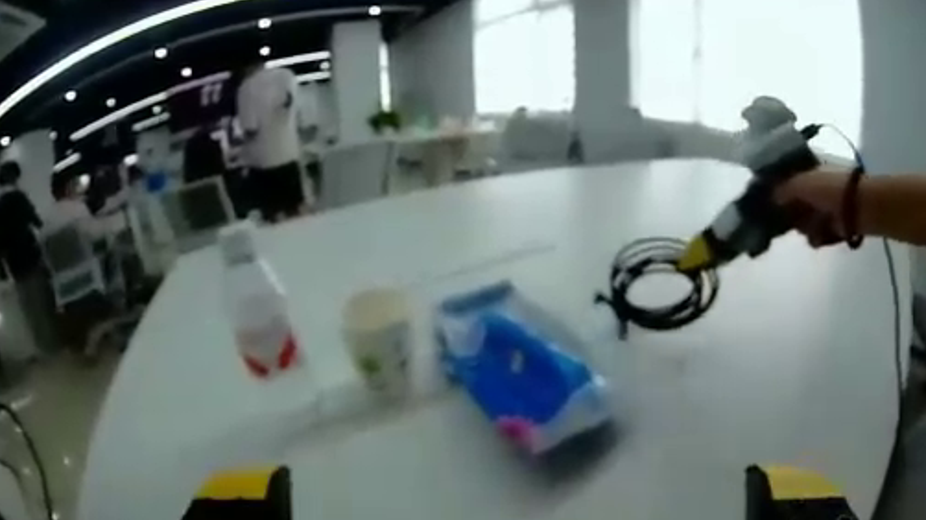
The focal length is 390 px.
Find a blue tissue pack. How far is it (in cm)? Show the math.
Position in the image: (543, 397)
Opposite edges: (480, 406), (549, 339)
Apparent size = √((549 - 480)² + (406 - 339)²) = 96 px
Actual size ≈ 6.9 cm
Depth = focal length · actual size / apparent size = 390 · 6.9 / 96 = 28.0 cm
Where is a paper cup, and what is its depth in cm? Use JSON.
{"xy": [391, 356], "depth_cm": 30.0}
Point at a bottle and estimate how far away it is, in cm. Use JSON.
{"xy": [255, 301], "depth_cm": 23.0}
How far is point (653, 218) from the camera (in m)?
0.779
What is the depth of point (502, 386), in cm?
28.6
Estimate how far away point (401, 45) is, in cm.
536.2
